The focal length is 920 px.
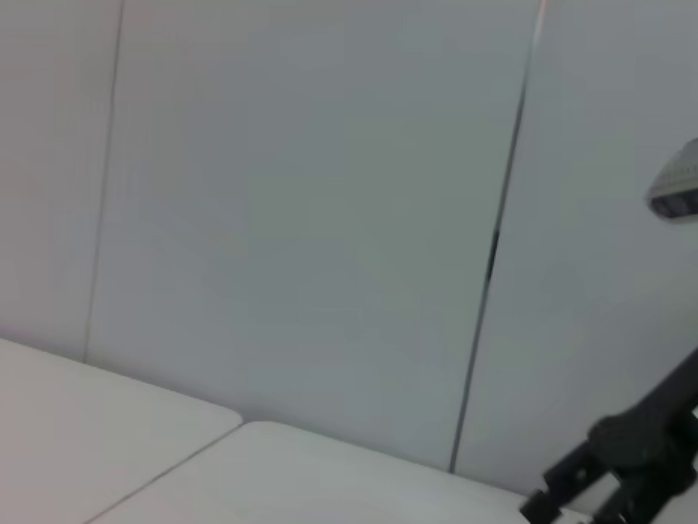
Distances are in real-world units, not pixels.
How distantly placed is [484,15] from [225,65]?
9.37 inches

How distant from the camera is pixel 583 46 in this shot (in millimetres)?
740

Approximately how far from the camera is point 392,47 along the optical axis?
0.790 meters

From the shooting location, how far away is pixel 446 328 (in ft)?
2.635

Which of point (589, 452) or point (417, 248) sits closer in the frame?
point (589, 452)

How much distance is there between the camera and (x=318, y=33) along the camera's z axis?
2.657ft

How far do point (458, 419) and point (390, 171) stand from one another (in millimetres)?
226

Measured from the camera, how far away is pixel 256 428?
835 millimetres

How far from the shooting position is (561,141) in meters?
0.754

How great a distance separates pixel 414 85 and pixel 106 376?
409 mm

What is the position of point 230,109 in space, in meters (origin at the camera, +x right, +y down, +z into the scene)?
(-0.109, -0.140, 0.845)

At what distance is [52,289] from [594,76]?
0.559 m

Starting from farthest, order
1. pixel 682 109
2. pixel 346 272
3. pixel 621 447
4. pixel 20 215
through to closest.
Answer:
pixel 20 215 > pixel 346 272 > pixel 682 109 > pixel 621 447

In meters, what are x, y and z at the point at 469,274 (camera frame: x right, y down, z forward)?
(0.103, 0.010, 0.791)

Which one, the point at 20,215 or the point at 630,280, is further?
the point at 20,215

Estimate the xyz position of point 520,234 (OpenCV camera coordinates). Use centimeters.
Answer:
(14.3, -2.3, 77.4)

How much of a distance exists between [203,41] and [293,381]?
1.065 ft

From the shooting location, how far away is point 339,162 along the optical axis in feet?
2.681

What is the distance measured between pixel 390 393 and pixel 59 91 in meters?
0.435

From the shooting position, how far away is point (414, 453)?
82.3 cm

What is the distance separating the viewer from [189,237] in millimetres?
875

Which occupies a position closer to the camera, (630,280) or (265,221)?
(630,280)

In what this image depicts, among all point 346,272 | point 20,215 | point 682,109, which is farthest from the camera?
point 20,215
